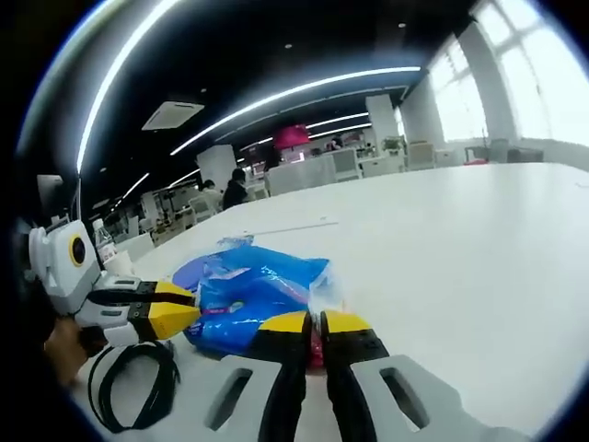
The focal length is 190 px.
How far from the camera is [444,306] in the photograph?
12.2 centimetres

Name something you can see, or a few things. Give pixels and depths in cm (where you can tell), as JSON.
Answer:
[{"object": "bottle", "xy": [102, 241]}, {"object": "blue bag", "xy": [248, 296], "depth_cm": 13.7}]

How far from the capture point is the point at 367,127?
16.863 feet

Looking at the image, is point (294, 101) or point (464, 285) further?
point (294, 101)

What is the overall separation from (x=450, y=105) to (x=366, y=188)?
379.7 centimetres

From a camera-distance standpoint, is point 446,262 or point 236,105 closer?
point 446,262

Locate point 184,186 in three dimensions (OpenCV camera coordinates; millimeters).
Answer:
(-3660, -1066, 4637)

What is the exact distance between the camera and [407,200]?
41.2 cm

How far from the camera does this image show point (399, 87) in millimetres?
4081

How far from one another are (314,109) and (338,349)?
19.249 ft

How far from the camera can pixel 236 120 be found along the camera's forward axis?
4289mm

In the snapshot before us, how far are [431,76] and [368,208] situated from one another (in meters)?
4.70

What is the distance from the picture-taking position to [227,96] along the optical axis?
9.616 ft

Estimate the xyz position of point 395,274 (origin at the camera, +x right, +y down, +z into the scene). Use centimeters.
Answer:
(8.5, 5.2, 18.4)

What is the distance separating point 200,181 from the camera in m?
4.75

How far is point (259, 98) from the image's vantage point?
347.4 cm

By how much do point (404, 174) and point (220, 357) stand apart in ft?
2.88

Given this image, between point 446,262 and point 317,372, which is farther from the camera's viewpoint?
point 446,262
